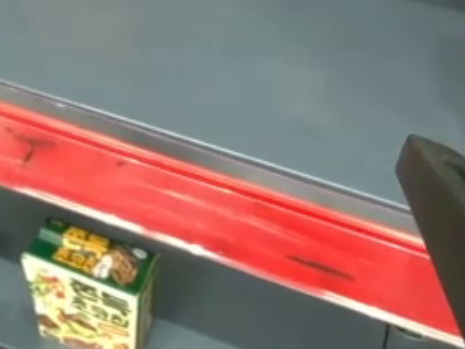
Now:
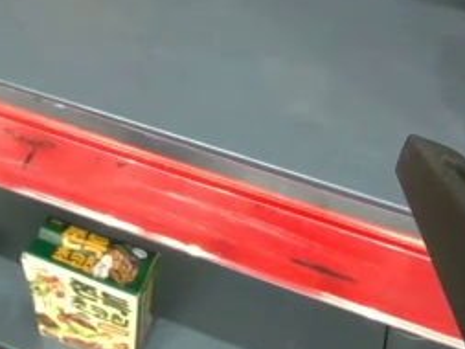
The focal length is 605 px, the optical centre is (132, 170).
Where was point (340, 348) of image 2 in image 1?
[340, 348]
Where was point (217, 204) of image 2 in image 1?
[215, 202]
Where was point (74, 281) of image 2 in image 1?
[74, 282]
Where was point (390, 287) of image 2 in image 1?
[387, 284]
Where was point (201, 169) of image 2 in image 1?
[199, 168]
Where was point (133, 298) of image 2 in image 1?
[133, 298]
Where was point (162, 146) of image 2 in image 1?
[161, 144]
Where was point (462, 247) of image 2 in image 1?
on the gripper
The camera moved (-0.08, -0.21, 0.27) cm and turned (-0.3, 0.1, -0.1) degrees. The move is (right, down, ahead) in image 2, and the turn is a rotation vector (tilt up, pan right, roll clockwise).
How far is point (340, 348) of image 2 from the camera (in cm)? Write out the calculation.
Same point in image 1: (340, 348)
Lens distortion: small
Corrected for the turn = (340, 348) rotated by (0.3, -0.1, 0.1) degrees = (338, 345)
Parallax in y = 345 − 348 = -3 px, too small to triangulate
Depth by eye ≈ 60.6 cm
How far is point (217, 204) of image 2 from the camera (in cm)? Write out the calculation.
Same point in image 1: (215, 202)
Lens distortion: small
Corrected for the turn = (215, 202) rotated by (0.3, -0.1, 0.1) degrees = (214, 199)
Parallax in y = 199 − 204 = -5 px, too small to triangulate
Depth by eye ≈ 26.6 cm
